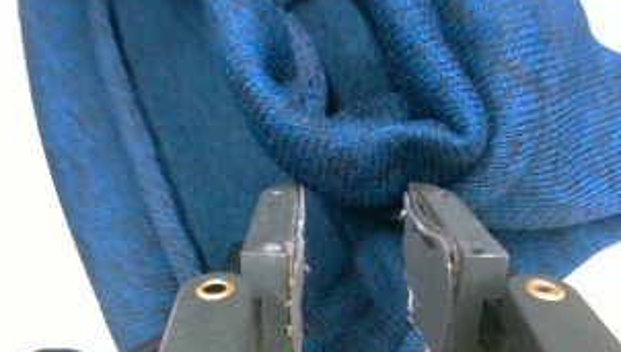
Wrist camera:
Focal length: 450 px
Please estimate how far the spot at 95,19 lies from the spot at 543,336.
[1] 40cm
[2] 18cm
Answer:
[2] 18cm
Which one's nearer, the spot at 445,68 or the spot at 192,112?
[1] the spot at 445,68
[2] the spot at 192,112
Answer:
[1] the spot at 445,68
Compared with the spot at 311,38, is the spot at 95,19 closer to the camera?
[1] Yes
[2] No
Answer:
[2] No
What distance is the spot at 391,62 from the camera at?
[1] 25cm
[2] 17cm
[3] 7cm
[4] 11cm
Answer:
[4] 11cm
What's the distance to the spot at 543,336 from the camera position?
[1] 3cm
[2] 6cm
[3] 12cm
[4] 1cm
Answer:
[2] 6cm
